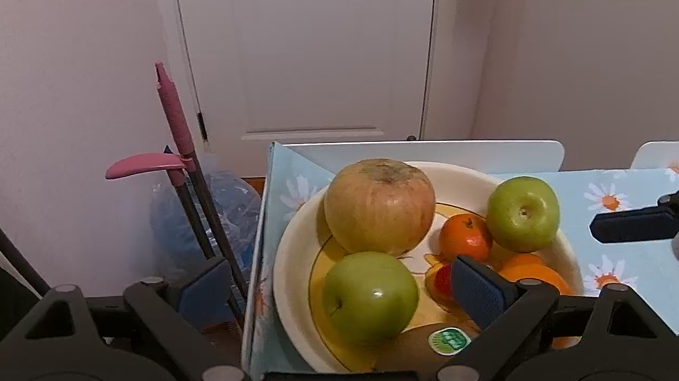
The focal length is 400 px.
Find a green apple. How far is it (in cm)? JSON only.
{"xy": [371, 294], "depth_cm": 20.4}
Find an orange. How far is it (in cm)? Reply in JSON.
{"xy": [466, 234], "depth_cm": 26.0}
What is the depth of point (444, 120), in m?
1.370
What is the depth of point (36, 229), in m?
0.541
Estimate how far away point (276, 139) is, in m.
1.394
